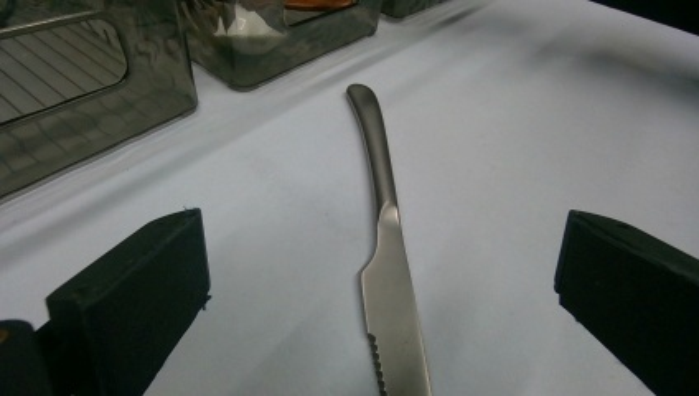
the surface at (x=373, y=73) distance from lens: 25.9 cm
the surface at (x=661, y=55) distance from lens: 36.7 cm
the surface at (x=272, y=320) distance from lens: 13.0 cm
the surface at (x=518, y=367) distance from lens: 13.0 cm
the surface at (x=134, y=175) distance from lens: 16.5 cm
